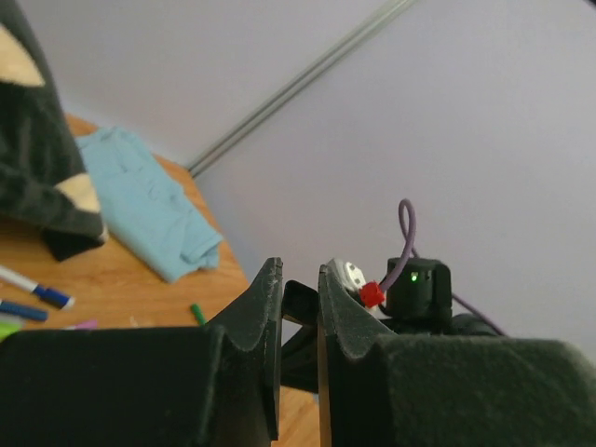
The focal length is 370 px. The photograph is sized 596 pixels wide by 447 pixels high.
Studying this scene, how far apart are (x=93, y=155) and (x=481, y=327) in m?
0.587

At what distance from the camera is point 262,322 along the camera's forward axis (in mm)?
85

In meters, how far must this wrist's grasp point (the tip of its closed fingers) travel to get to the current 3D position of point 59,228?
0.303

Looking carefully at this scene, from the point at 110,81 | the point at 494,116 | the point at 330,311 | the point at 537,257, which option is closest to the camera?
the point at 330,311

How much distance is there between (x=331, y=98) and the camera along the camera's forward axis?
89.3 centimetres

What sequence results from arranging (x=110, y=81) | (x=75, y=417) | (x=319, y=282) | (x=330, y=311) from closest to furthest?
1. (x=75, y=417)
2. (x=330, y=311)
3. (x=319, y=282)
4. (x=110, y=81)

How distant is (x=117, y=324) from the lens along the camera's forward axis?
0.433m

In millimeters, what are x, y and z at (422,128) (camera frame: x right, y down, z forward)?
(265, -219, 810)

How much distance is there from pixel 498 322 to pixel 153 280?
636 mm

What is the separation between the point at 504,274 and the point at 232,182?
0.662m

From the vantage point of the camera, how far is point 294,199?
884mm

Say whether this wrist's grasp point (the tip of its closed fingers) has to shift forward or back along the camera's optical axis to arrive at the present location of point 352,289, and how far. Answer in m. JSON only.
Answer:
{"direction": "forward", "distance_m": 0.201}

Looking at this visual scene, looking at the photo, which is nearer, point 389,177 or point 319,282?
point 319,282

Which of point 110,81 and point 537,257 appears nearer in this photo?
point 110,81

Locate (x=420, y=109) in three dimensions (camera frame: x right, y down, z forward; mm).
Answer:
(263, -265, 819)

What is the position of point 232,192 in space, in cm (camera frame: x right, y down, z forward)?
(-18.5, -8.9, 94.4)

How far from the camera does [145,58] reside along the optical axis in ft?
2.088

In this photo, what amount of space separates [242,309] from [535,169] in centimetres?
80.5

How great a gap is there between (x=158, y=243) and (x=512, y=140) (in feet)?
2.336

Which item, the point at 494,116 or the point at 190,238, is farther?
the point at 494,116

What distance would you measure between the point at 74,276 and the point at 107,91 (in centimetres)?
38.8

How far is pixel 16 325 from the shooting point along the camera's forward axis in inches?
12.67

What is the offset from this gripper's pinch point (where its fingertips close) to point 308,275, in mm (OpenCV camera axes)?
(12, 93, 693)

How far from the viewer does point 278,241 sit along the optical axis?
87.9cm

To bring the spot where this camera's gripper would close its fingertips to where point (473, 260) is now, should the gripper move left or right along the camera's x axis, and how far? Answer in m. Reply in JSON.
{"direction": "right", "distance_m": 0.346}

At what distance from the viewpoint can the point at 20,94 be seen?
11.61 inches

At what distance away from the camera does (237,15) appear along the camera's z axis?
665mm
